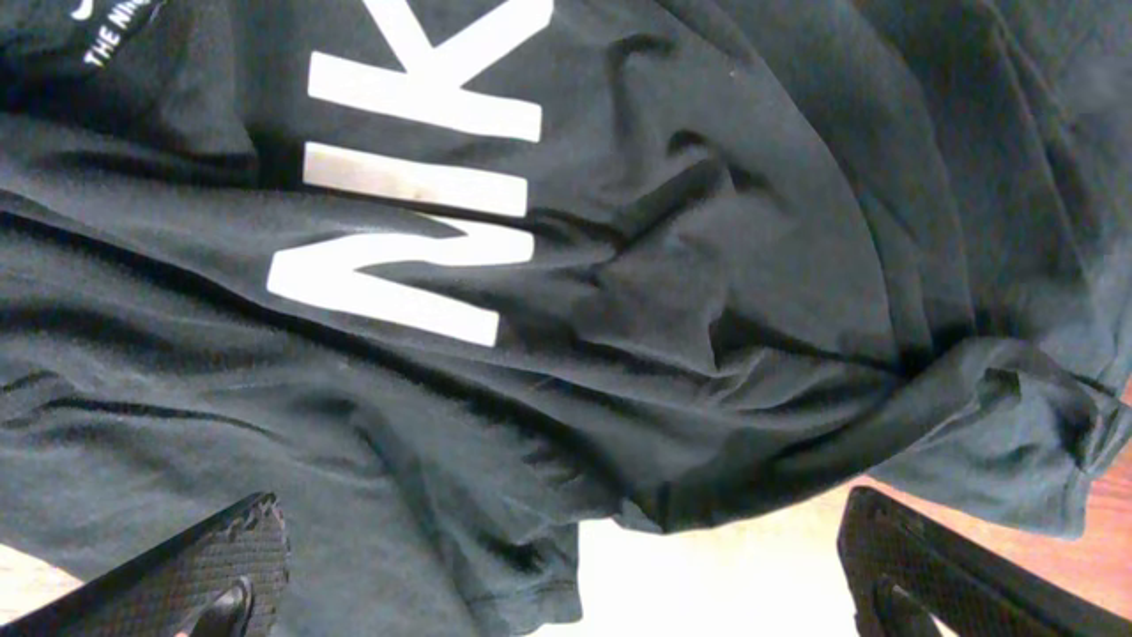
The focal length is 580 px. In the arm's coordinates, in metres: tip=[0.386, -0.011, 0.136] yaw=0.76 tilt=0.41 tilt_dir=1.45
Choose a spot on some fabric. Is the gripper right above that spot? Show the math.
Fabric: at (485, 271)
Going straight down, the gripper lands at: (449, 333)
Gap right in the image ≈ 0.016 m
Gap up in the image ≈ 0.025 m
Image right, in the arm's axes = (cos(yaw), sin(yaw)) = (cos(0.76), sin(0.76)) = (0.725, 0.689)
Image up, in the arm's axes = (-sin(yaw), cos(yaw)) = (-0.689, 0.725)
Move = gap right * image right + gap up * image up = 0.016 * (0.725, 0.689) + 0.025 * (-0.689, 0.725) = (-0.006, 0.029) m
Goal = tip + move = (0.386, -0.011) + (-0.006, 0.029) = (0.380, 0.018) m
Length of the move = sqrt((-0.006)^2 + 0.029^2) = 0.030 m
Lined up (within 0.02 m)? 0.030 >= 0.02, so no
